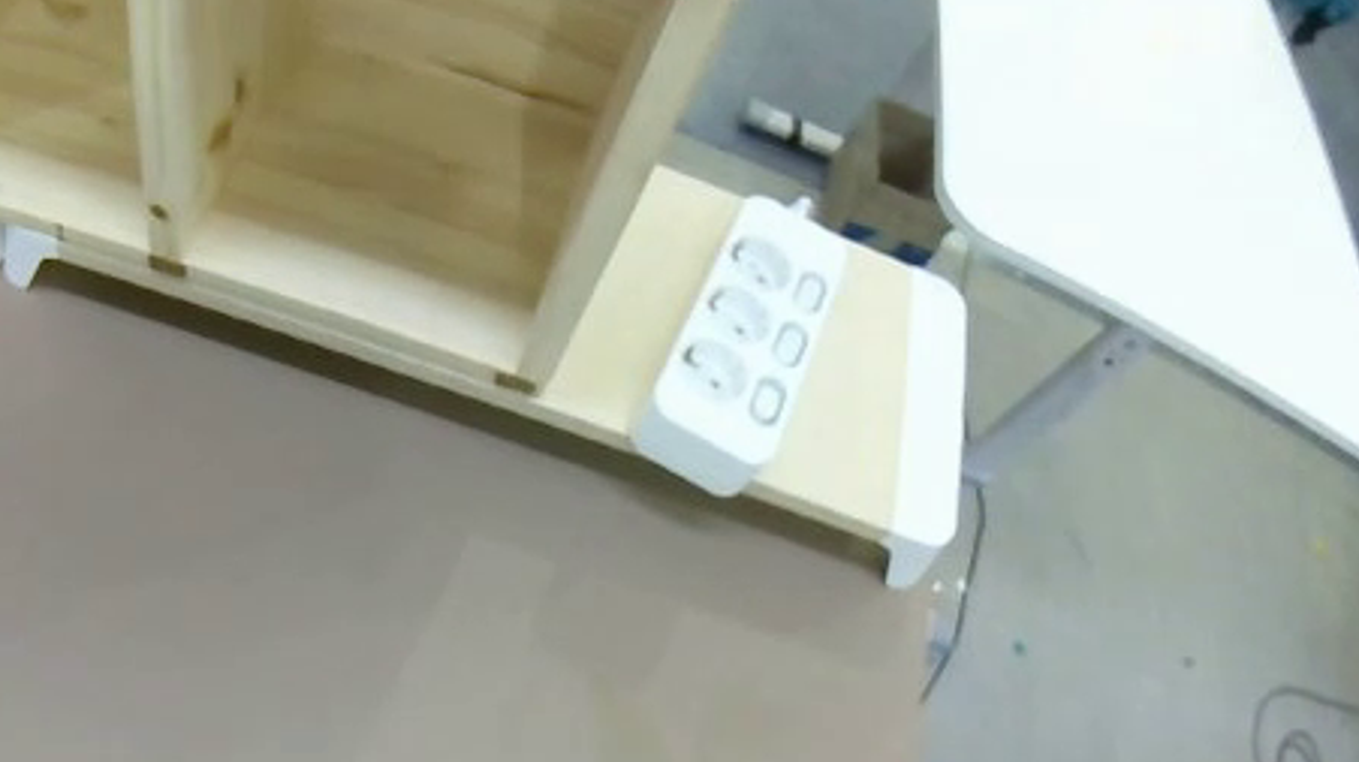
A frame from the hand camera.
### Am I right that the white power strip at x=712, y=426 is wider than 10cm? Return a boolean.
false

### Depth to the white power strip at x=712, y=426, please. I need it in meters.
Looks like 0.530m.

